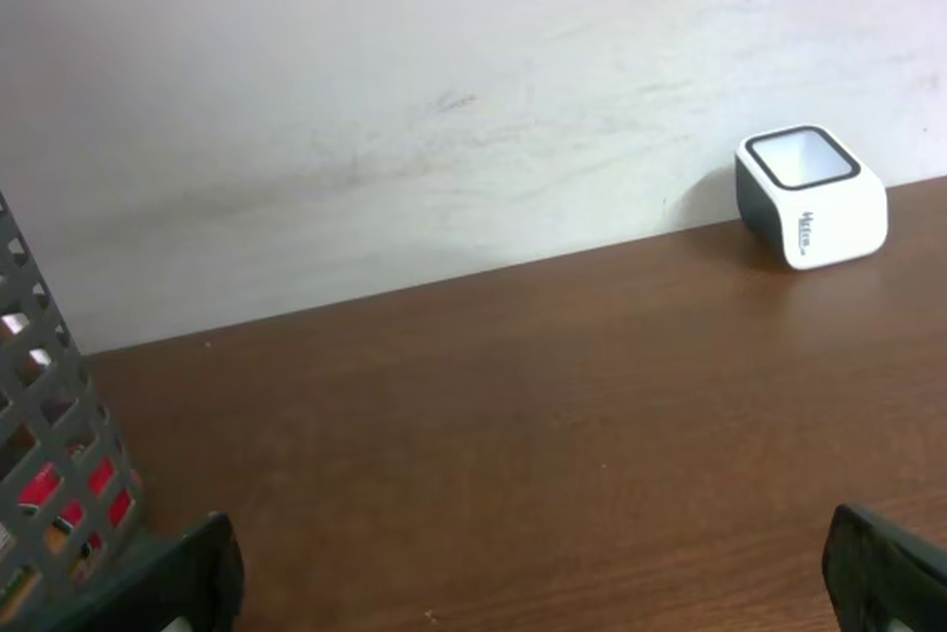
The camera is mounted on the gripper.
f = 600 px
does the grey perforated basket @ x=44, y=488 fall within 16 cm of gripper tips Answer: nope
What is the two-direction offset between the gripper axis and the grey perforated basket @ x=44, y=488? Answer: 22.4 cm left and 11.0 cm down
